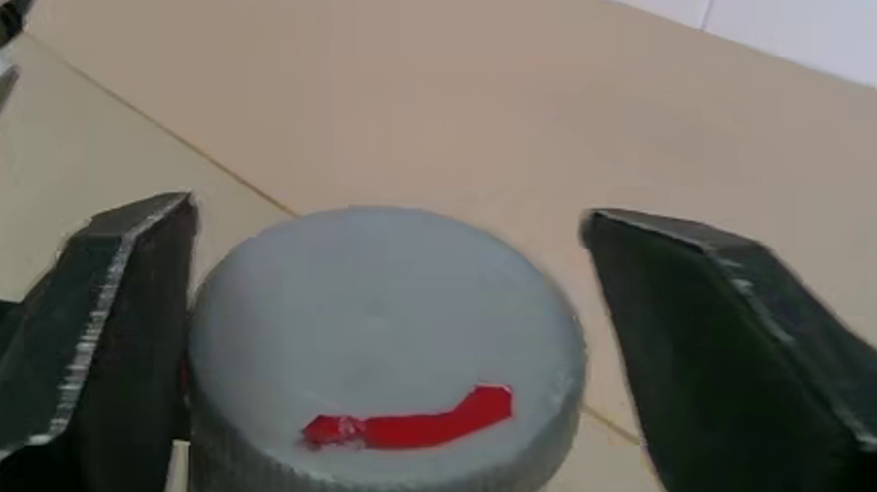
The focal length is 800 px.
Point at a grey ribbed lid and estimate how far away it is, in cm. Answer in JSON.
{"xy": [355, 310], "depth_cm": 8.8}
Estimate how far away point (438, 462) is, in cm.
7.2
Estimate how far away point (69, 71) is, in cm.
48.6
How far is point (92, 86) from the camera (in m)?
0.473
